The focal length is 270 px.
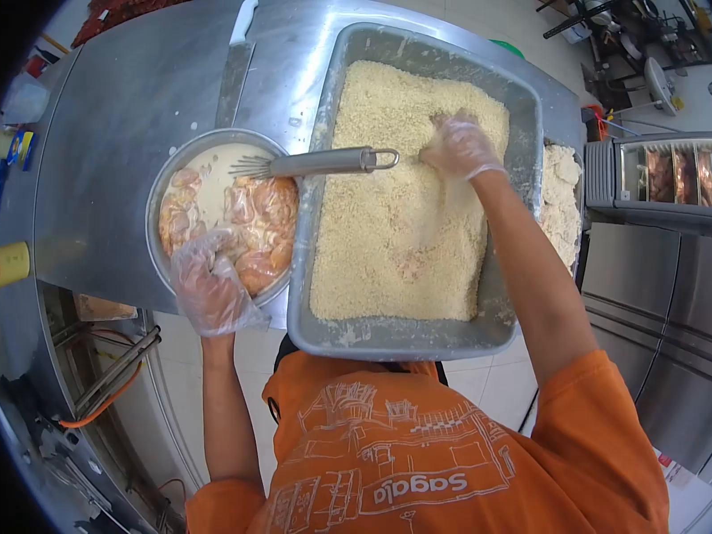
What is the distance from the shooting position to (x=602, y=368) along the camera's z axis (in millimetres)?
136

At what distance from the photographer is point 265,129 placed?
0.409 m

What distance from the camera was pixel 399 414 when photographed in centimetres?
25.9

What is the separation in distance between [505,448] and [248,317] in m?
0.294

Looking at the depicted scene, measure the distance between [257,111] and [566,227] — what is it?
0.672m

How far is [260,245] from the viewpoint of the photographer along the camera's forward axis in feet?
1.092

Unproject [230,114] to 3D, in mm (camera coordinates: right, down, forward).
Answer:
(-228, -263, 388)

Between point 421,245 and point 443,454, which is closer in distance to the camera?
point 443,454

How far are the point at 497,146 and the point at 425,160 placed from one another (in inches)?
5.42

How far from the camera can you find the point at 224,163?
32.3 cm

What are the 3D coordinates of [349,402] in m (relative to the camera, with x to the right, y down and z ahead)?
(-0.011, 0.153, 0.282)

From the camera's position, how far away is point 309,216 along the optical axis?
0.983 ft

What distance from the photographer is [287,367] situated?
0.496 metres

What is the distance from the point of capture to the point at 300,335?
1.053 feet

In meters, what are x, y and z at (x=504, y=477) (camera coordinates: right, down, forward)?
(0.108, 0.164, 0.140)

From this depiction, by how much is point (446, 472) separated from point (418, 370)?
0.292 meters

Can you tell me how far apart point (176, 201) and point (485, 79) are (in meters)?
0.496

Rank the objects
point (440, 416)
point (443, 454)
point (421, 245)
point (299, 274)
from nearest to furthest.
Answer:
point (443, 454) < point (440, 416) < point (299, 274) < point (421, 245)

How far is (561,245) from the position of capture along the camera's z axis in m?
0.479

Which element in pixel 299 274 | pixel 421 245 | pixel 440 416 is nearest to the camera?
pixel 440 416

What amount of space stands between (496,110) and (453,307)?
36.4 centimetres

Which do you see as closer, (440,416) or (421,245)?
(440,416)
